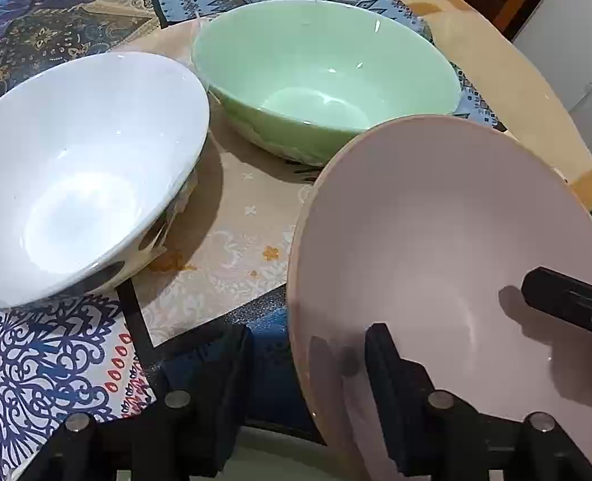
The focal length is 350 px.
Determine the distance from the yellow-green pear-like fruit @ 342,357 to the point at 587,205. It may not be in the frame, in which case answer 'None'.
None
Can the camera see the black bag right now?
No
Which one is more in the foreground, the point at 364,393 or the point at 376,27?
The point at 364,393
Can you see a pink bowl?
Yes
